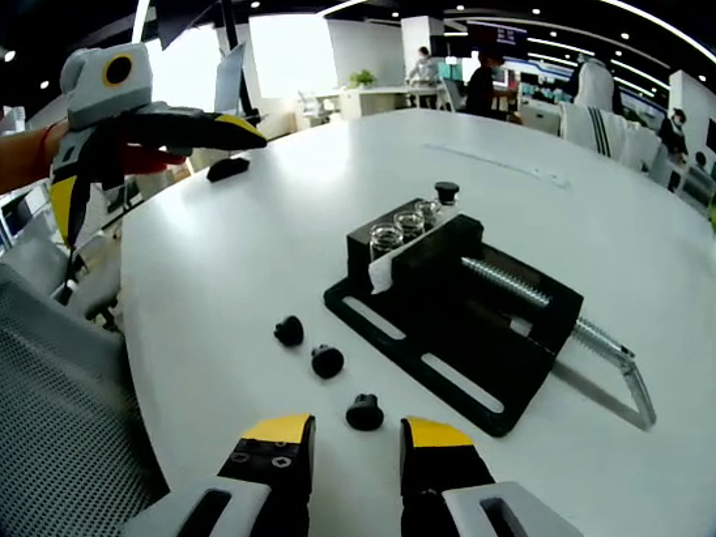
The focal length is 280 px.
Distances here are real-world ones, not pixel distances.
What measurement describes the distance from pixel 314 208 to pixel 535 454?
12.63 inches

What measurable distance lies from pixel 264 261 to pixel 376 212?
0.13 metres

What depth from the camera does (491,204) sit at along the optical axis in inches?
11.96

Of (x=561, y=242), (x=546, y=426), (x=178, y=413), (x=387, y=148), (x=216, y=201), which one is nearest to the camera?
(x=546, y=426)

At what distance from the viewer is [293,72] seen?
396.0 cm

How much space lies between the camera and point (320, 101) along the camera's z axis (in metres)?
3.95

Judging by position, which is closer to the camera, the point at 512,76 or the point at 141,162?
the point at 141,162

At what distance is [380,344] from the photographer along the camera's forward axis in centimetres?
16.3

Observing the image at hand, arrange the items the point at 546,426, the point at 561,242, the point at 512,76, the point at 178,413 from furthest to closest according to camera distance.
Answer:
the point at 512,76, the point at 561,242, the point at 178,413, the point at 546,426

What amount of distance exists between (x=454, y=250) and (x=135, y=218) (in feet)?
2.01

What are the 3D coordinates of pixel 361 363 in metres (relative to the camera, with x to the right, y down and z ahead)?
(0.002, 0.057, 0.159)

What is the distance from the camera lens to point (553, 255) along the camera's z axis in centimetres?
22.1

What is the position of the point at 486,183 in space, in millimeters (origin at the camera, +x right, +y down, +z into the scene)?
(184, -124, 357)

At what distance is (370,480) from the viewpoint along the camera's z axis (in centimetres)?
10.5

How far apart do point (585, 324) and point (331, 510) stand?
16.3 centimetres

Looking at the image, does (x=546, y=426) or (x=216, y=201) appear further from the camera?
(x=216, y=201)

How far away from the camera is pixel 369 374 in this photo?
15.3cm

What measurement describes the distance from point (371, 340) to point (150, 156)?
25.4 centimetres

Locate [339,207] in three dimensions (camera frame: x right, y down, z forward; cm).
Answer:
(-2.2, -7.3, 32.3)

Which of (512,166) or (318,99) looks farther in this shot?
(318,99)

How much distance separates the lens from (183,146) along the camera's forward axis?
7.17 inches

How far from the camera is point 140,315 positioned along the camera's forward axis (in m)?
0.21

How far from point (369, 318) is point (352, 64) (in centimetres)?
595.2
